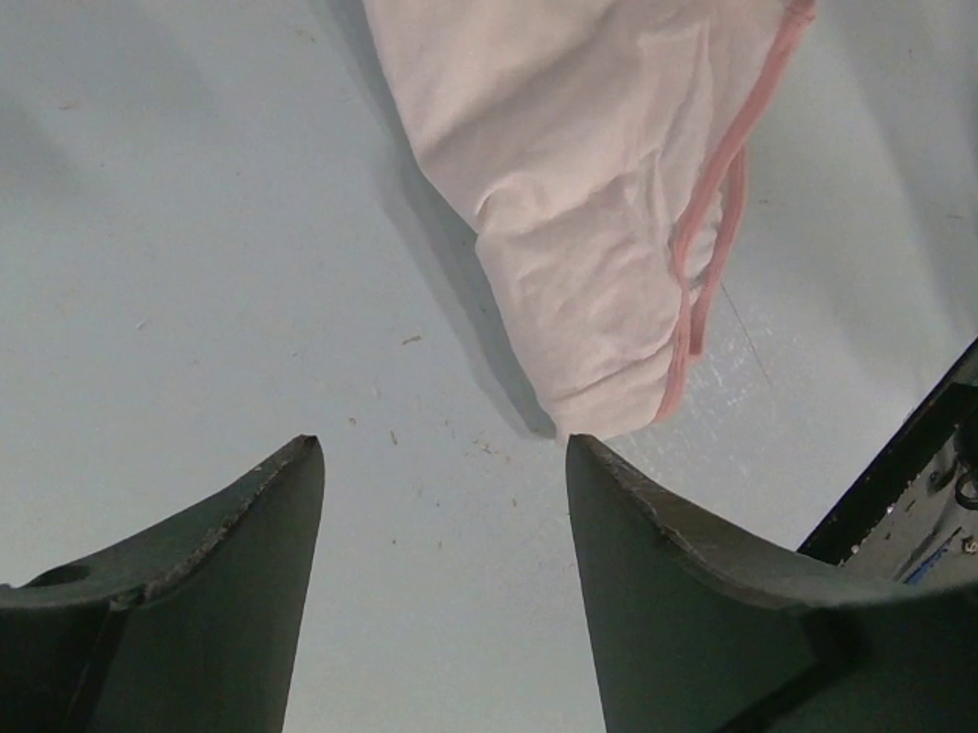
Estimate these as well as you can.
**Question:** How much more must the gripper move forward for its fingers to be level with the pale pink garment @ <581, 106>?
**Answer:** approximately 15.6 centimetres

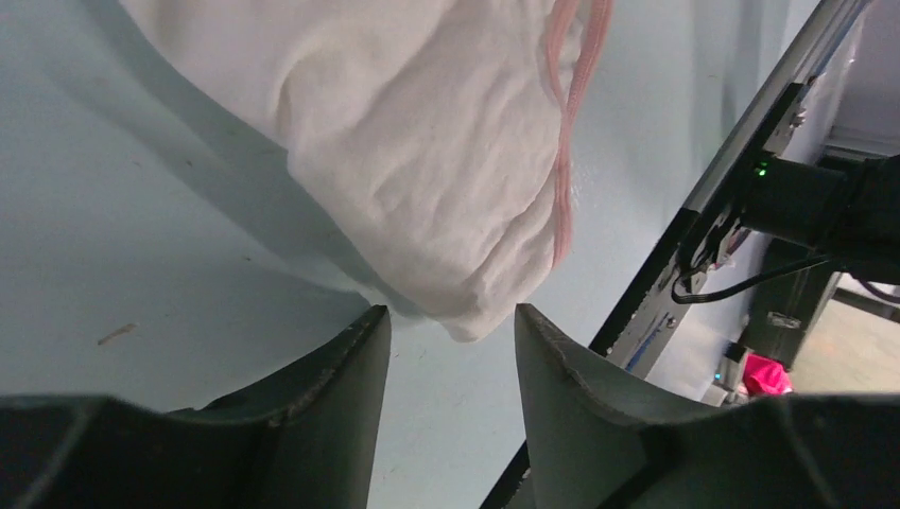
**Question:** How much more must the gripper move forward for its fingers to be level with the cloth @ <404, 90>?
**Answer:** approximately 1.2 centimetres

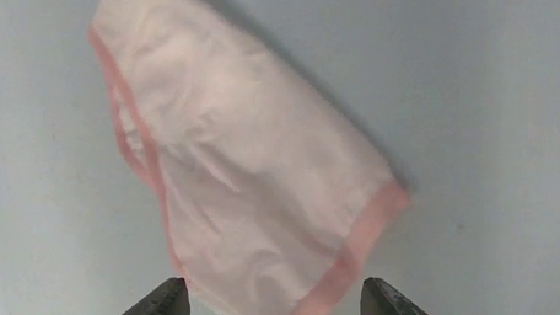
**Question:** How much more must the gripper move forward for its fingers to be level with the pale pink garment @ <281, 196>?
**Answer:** approximately 13.5 centimetres

